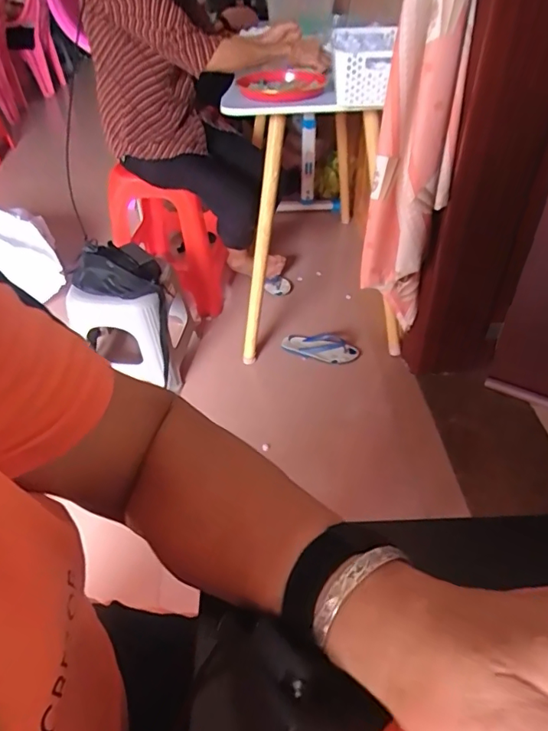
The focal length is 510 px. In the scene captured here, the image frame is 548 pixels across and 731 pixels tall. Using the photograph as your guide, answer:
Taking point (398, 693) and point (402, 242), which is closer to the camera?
point (398, 693)

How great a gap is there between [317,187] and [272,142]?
3.908 ft

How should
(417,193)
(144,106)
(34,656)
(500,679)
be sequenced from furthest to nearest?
1. (144,106)
2. (417,193)
3. (34,656)
4. (500,679)

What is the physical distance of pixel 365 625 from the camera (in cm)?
20.1

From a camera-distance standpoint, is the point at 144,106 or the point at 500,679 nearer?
the point at 500,679

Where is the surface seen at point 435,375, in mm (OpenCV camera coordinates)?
(486, 29, 1524)

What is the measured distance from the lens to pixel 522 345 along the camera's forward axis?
1.430 metres

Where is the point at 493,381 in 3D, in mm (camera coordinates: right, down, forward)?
(640, 48, 1480)

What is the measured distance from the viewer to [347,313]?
1.863 metres

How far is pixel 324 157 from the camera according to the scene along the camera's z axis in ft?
7.704

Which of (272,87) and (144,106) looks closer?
(272,87)

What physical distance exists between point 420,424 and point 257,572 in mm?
1218

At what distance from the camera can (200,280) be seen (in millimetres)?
1702

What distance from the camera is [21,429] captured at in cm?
24.1

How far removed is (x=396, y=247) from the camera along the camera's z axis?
4.151ft

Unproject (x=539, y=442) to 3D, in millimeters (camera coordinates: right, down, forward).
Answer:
(714, 206, 1360)

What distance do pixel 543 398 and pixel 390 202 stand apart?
72.4cm

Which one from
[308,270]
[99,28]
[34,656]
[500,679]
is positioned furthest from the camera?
[308,270]

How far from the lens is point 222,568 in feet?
0.886

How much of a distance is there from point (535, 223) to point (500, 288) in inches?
7.78

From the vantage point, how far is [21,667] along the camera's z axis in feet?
0.681

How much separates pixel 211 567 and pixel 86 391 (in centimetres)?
11.7

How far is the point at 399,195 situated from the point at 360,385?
58.8 centimetres
